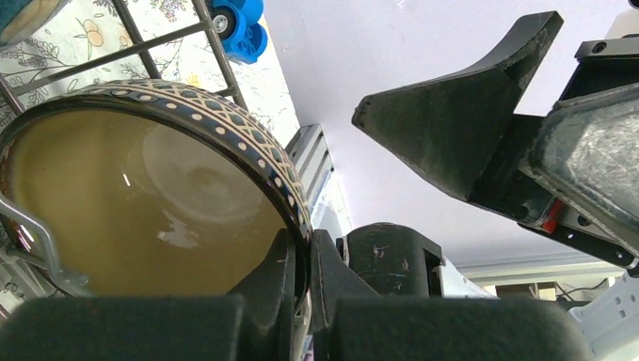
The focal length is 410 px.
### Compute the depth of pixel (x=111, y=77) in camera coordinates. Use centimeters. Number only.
23.3

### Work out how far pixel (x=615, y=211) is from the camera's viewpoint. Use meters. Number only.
0.095

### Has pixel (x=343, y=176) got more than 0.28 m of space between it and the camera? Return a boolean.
True

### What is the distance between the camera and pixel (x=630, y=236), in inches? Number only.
4.0

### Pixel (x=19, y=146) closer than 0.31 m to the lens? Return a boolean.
True

